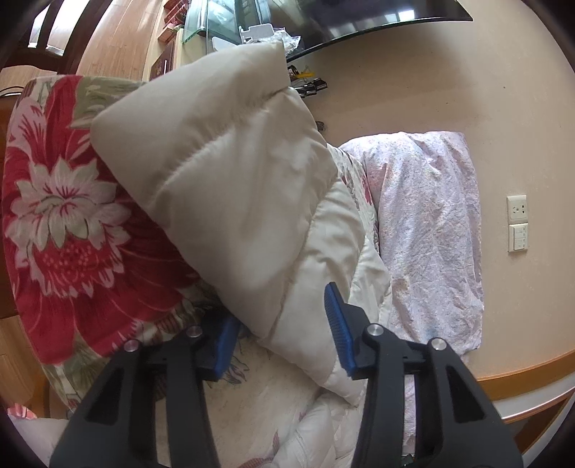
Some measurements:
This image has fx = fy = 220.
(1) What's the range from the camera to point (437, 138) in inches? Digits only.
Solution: 16.7
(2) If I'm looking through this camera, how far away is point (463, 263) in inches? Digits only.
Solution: 16.2
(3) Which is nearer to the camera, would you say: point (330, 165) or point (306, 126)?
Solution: point (306, 126)
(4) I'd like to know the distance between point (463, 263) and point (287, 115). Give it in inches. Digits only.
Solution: 21.4
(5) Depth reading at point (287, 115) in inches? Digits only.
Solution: 4.8
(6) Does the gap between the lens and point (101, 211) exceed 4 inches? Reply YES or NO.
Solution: NO
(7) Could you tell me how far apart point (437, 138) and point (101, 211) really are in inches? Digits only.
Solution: 24.7
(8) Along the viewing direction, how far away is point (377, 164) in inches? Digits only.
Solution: 16.8
